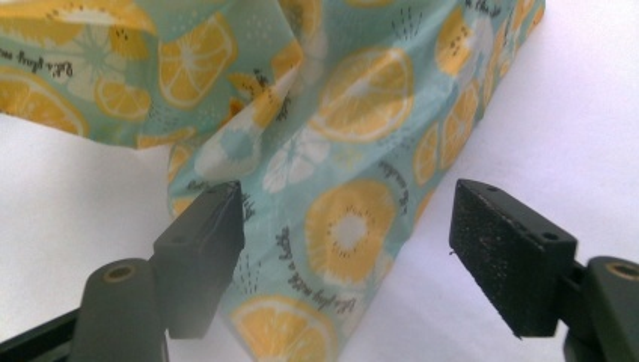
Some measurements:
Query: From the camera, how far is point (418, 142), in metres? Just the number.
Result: 0.143
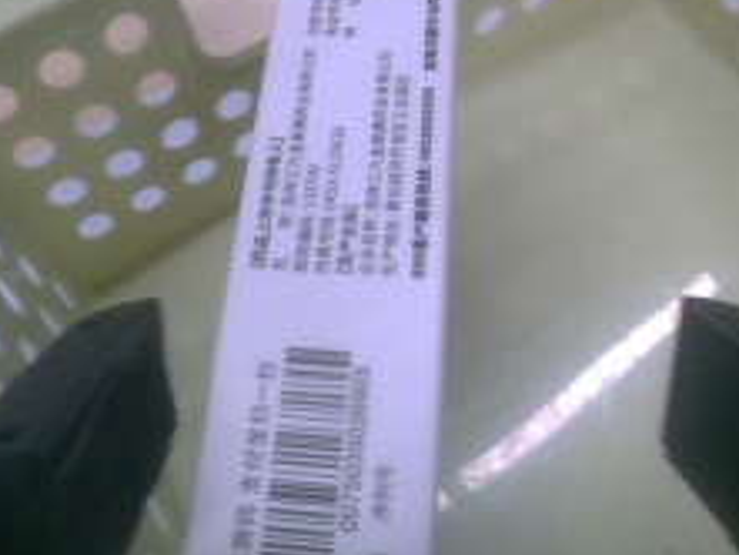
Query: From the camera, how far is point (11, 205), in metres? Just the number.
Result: 0.168
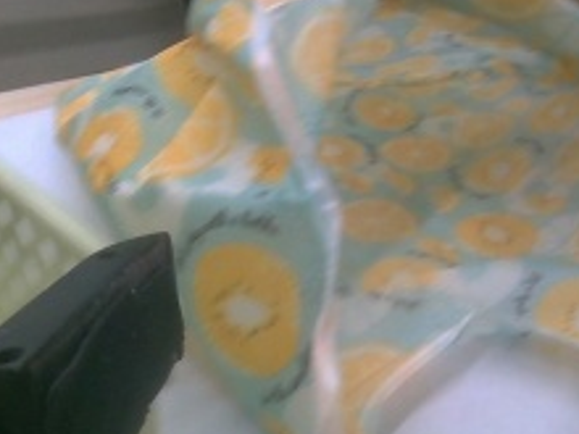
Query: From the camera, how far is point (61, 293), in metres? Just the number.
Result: 0.076
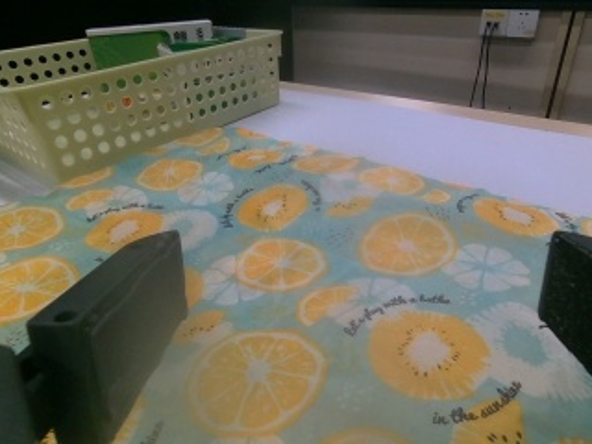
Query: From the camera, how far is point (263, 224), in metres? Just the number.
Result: 0.258
